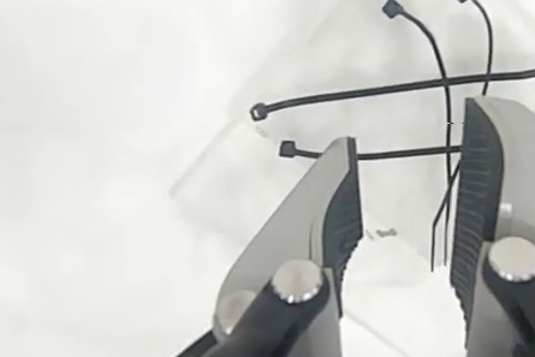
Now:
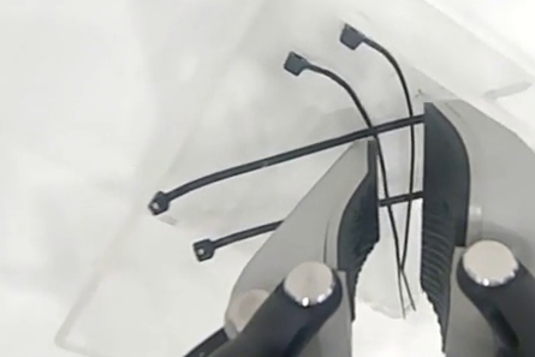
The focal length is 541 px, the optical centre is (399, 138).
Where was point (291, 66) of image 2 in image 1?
[388, 10]
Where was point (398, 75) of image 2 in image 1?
[485, 30]
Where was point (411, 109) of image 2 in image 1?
[488, 67]
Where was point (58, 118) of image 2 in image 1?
[195, 34]
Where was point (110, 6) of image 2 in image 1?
out of view
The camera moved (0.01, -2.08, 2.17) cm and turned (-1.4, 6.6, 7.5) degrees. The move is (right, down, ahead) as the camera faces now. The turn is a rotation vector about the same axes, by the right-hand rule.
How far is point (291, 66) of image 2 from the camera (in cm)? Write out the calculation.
In image 1: (388, 10)
Lens distortion: small
Corrected for the turn = (388, 10) rotated by (1.4, -6.6, -7.5) degrees = (307, 1)
Parallax in y = 1 - 66 = -65 px
Pixels from centre = 1 - 138 = -137 px
Depth = (focal length * move down - pixels from centre * move ahead) / parallax = (541 * (-2.08) - (-137) * 2.17) / (-65) = (-1125.28 - (-297.29)) / (-65) = -827.99 / (-65) = 12.7 cm
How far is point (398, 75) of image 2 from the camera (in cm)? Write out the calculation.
In image 1: (485, 30)
Lens distortion: small
Corrected for the turn = (485, 30) rotated by (1.4, -6.6, -7.5) degrees = (407, 11)
Parallax in y = 11 - 75 = -64 px
Pixels from centre = 11 - 138 = -127 px
Depth = (focal length * move down - pixels from centre * move ahead) / parallax = (541 * (-2.08) - (-127) * 2.17) / (-64) = (-1125.28 - (-275.59)) / (-64) = -849.69 / (-64) = 13.3 cm
